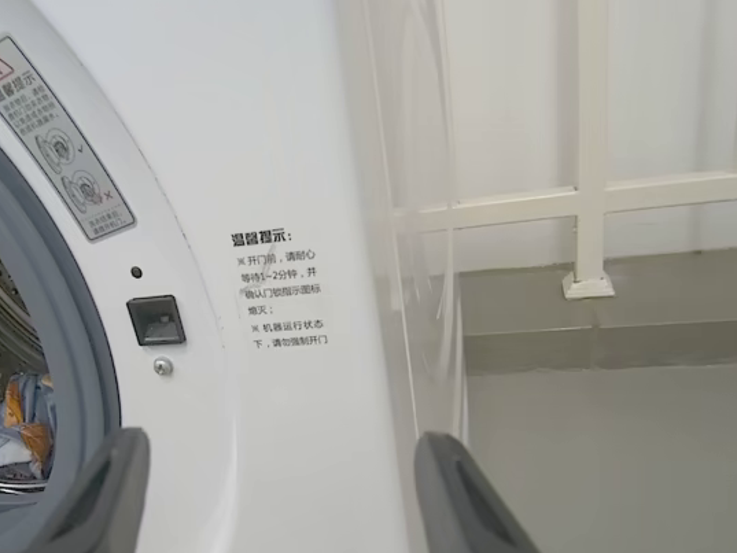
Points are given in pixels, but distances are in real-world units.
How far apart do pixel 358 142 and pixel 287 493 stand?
0.434 ft

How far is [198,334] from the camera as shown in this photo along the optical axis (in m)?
0.241

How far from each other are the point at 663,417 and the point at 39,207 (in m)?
0.709

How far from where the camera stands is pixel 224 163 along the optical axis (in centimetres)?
19.8

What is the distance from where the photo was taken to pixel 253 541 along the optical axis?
0.261 meters

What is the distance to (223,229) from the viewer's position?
20.6 cm

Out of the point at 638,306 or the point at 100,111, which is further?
the point at 638,306

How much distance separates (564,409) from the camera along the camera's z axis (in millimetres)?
800

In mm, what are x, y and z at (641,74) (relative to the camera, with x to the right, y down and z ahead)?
(293, -217, 800)

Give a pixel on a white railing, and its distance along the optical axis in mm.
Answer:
(592,121), 807 mm

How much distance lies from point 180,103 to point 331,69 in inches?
1.79

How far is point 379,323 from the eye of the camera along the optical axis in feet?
0.696

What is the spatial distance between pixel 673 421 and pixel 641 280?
0.687 ft

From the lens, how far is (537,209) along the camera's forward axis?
0.856 metres

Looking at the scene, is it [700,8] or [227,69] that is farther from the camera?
[700,8]

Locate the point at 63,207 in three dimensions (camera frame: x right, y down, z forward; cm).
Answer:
(-11.0, -2.6, 23.6)

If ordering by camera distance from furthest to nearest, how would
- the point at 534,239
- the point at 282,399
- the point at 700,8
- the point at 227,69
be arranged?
1. the point at 534,239
2. the point at 700,8
3. the point at 282,399
4. the point at 227,69

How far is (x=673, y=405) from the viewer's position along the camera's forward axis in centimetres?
78.1
